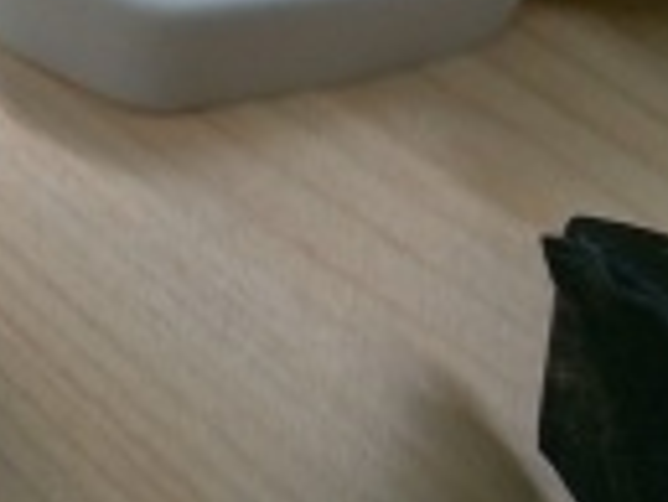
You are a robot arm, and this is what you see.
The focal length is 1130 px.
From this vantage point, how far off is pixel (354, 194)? Roughly 12.8 centimeters
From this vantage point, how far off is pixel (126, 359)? Roughly 11.4 centimeters
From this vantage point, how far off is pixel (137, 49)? Roughly 11.6 centimeters
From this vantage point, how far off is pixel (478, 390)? Roughly 12.2 centimeters
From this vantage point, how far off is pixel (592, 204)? Roughly 13.5 centimeters
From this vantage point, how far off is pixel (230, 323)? Roughly 11.8 centimeters
